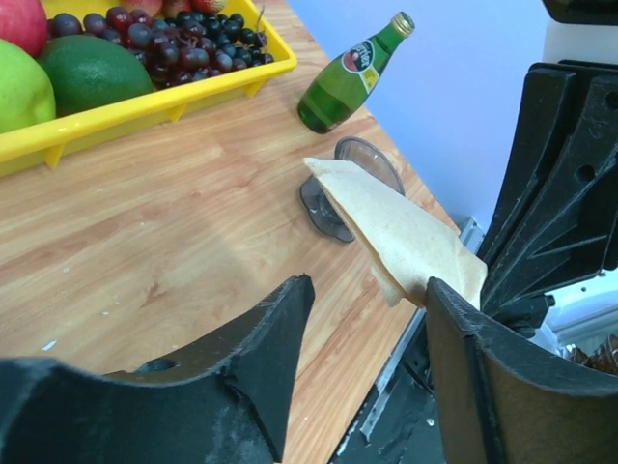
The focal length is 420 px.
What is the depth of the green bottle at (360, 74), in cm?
50.2
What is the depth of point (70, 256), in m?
0.30
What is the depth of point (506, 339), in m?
0.09
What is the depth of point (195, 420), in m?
0.05
